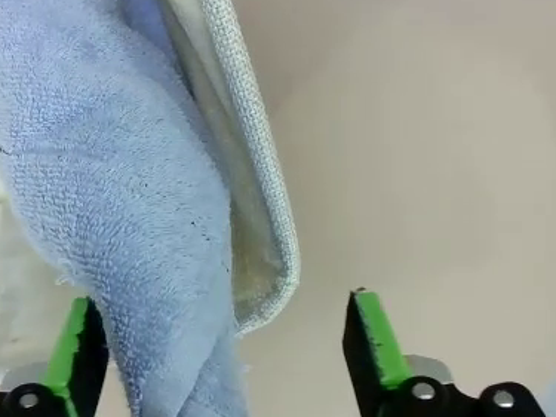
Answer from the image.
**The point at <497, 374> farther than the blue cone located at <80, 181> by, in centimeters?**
The gap is 35.6 centimeters.

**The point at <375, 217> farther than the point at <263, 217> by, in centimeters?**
The gap is 17.6 centimeters.

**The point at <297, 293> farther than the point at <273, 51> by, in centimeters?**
The gap is 9.3 centimeters.

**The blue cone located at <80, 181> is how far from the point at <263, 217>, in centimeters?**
Roughly 6.3 centimeters.

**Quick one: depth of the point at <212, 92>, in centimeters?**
16.9 centimeters or so.

